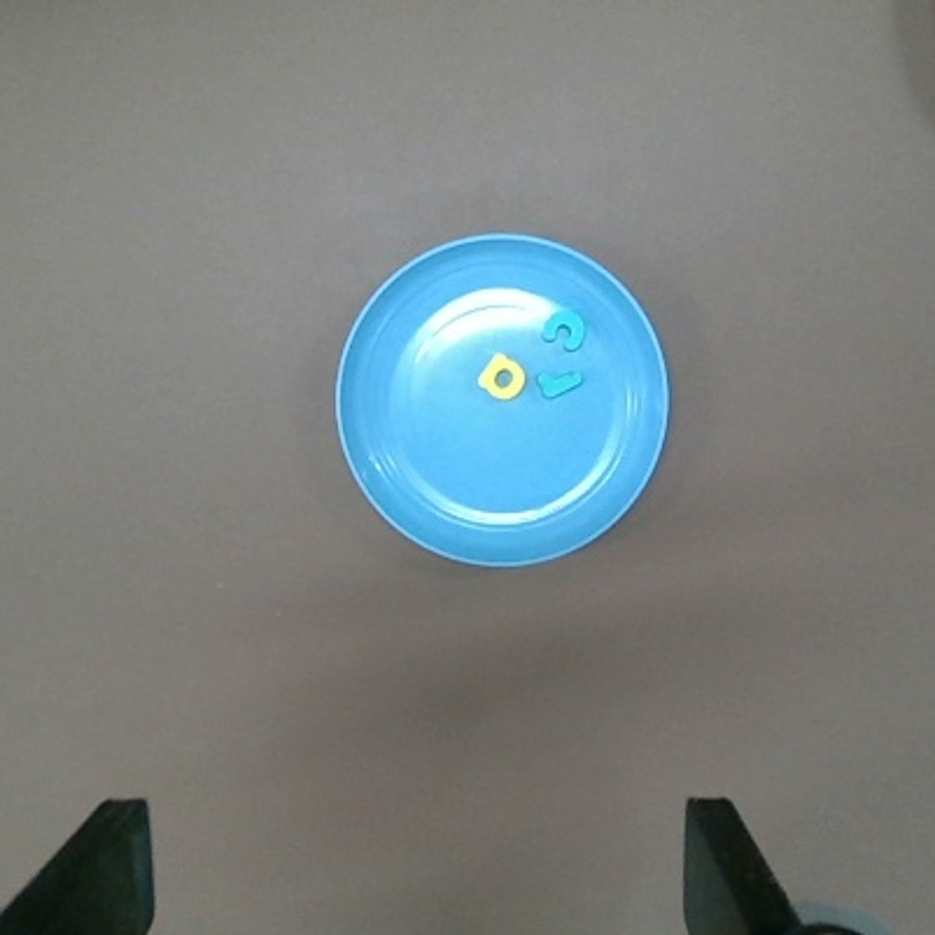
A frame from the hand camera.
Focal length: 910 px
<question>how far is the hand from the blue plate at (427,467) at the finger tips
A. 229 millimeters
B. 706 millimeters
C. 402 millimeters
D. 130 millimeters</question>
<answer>C</answer>
